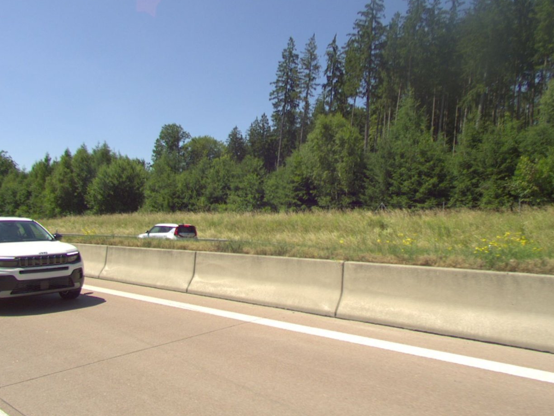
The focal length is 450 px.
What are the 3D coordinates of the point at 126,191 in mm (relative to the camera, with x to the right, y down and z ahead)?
(-22641, -2406, 67028)

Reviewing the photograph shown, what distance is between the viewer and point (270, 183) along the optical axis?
55.0 m

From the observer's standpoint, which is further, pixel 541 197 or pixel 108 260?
pixel 541 197

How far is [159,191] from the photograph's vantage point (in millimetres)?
64751

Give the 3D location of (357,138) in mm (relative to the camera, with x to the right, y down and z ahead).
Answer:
(7860, -6614, 44739)

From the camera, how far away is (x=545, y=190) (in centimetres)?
3507

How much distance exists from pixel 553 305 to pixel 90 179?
3099 inches

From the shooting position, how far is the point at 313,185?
154ft

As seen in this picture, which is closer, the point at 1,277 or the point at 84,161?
the point at 1,277

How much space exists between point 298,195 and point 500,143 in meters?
19.4

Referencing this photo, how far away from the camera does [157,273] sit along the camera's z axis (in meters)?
9.87

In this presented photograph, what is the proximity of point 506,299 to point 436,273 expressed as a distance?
0.88m

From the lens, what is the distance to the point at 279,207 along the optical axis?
48.7m

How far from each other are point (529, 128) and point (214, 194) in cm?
3552

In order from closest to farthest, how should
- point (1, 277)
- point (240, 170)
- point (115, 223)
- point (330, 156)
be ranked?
point (1, 277)
point (330, 156)
point (115, 223)
point (240, 170)

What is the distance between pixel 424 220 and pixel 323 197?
14594mm

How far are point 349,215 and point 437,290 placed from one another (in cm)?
3319

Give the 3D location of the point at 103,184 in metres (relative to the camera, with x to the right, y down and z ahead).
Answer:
(-25.77, -3.43, 66.07)

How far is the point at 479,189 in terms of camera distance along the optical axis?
3765 centimetres

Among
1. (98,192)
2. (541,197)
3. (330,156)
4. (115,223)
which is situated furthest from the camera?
(98,192)

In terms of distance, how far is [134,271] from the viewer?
10.4 meters

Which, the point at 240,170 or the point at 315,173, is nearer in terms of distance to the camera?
the point at 315,173

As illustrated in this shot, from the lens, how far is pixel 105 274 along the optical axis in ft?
36.3
